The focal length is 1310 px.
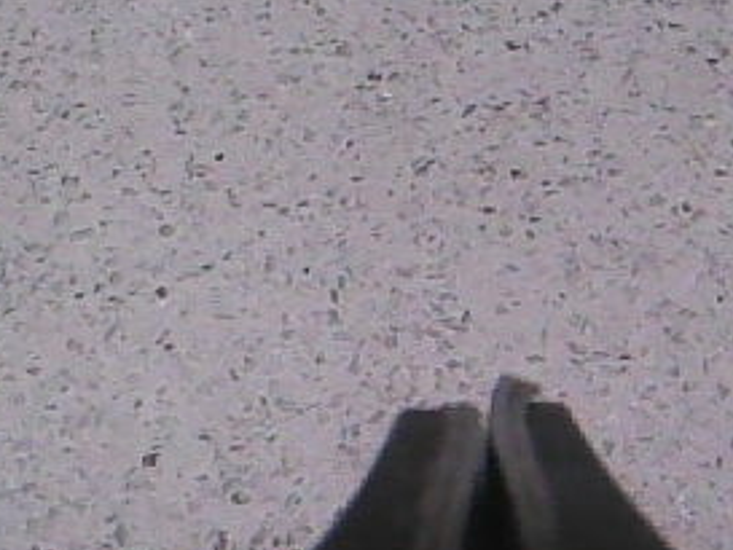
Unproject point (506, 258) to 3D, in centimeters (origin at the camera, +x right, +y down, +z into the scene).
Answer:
(2.7, -0.3, 25.7)

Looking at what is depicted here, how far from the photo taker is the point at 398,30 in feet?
0.934

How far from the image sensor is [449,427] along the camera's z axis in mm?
114

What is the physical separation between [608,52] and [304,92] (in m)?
0.067

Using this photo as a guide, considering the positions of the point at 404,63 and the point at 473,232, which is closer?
the point at 473,232

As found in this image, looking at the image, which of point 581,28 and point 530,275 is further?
point 581,28

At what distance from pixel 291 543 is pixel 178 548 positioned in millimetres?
19

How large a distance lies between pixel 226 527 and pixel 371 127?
8.8 cm

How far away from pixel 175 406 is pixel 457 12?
0.355ft

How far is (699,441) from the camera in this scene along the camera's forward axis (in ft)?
0.782

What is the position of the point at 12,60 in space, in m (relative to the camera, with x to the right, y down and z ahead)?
(-0.073, -0.045, 0.278)

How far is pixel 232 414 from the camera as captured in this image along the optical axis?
0.240 metres

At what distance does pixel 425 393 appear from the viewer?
0.243 m

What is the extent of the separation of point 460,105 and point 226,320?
6.8 centimetres

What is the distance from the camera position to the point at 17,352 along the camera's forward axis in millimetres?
245

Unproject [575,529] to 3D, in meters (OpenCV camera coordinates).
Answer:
(0.015, 0.018, 0.094)

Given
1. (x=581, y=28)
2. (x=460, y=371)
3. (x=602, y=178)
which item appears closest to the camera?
(x=460, y=371)

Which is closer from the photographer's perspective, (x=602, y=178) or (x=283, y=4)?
(x=602, y=178)

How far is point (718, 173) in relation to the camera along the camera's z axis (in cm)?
26.8

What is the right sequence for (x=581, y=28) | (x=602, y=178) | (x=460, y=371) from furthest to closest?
(x=581, y=28) > (x=602, y=178) > (x=460, y=371)

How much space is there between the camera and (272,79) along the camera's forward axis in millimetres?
277

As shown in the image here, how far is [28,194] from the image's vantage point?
26.2 cm
